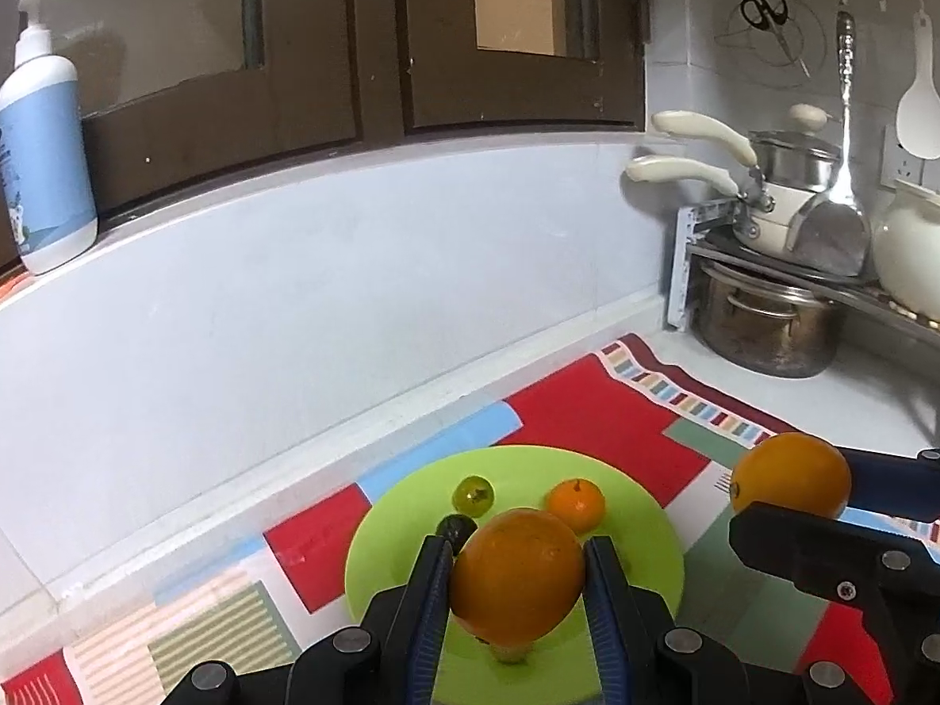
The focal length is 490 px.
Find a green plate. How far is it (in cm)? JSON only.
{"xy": [650, 523], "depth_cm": 32.8}
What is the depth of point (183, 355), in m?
0.255
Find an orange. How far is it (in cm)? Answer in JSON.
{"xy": [516, 576], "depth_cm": 10.4}
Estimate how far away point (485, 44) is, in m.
0.362
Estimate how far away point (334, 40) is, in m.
0.272
